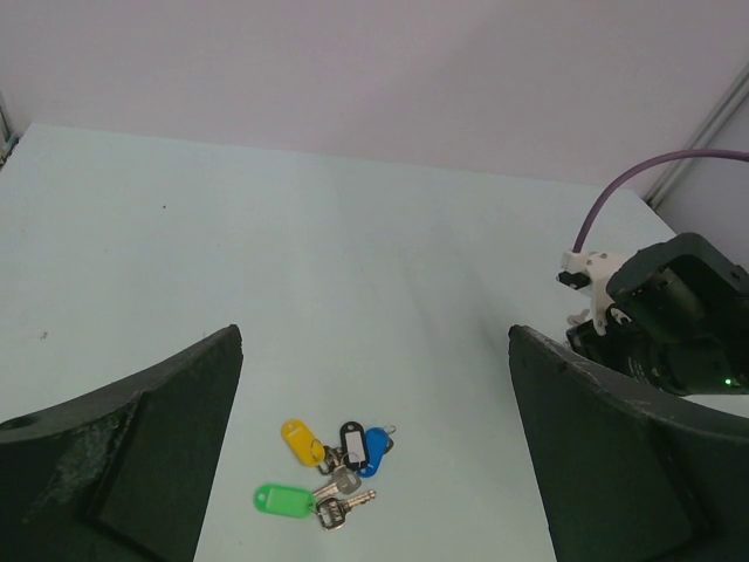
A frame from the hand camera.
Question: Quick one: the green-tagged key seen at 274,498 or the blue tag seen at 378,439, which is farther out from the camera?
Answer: blue tag

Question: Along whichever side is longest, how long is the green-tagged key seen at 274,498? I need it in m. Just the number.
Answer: 0.048

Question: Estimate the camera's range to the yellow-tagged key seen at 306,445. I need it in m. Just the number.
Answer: 0.396

